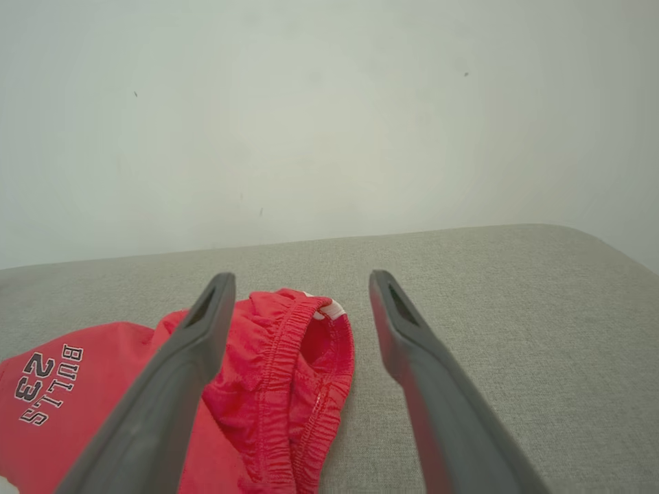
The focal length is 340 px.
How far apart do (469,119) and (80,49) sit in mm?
693

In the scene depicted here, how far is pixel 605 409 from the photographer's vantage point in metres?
0.208

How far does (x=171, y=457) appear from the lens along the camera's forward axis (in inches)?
2.39

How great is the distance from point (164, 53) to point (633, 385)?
0.746 meters

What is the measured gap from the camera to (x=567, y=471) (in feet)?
0.589

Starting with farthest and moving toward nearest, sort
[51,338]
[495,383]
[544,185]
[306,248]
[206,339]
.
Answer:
[544,185] > [306,248] > [51,338] > [495,383] > [206,339]

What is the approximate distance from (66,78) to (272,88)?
386mm

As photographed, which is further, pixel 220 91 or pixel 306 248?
pixel 220 91

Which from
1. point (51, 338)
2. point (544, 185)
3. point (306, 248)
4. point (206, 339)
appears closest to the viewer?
point (206, 339)

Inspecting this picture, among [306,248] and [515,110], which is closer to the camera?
[306,248]

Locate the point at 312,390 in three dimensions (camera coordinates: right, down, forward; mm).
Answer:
(-10, 86, 195)

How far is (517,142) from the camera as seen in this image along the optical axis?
602 millimetres

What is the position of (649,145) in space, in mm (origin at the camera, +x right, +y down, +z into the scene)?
(547, -173, 586)

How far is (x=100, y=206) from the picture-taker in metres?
0.692

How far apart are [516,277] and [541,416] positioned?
0.174m

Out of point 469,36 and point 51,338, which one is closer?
point 51,338

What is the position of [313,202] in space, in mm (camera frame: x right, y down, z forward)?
(-32, -86, 665)

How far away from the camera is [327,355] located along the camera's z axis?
25.0 centimetres

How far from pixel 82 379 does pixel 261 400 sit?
0.148 m

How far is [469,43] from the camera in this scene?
0.555m

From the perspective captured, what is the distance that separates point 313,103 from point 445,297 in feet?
1.400

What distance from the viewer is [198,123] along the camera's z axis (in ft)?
2.039

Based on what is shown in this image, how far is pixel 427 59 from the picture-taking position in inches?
22.29
